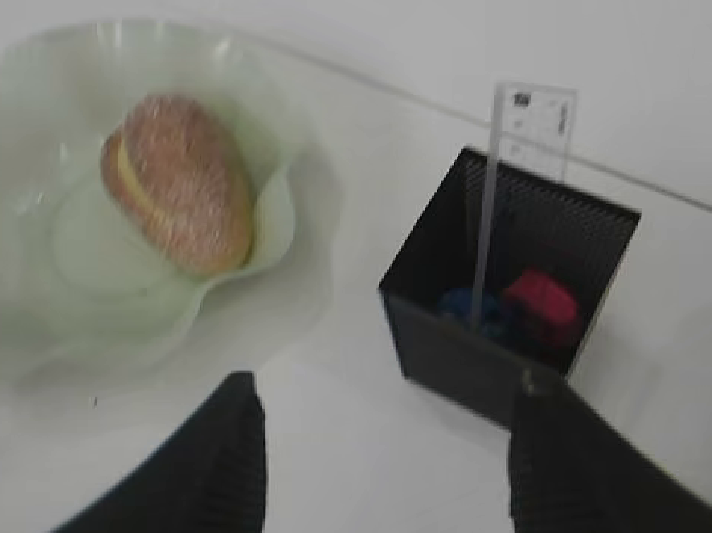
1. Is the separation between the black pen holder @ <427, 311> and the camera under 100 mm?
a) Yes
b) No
b
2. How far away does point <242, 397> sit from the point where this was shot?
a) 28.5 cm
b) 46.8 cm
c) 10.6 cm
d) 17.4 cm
c
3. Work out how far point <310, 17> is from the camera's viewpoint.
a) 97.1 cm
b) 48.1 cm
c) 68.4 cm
b
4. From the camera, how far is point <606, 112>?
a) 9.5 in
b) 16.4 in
b
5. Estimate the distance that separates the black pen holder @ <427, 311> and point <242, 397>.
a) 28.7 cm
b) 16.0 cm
b
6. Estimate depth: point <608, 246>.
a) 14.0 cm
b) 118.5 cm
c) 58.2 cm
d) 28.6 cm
d
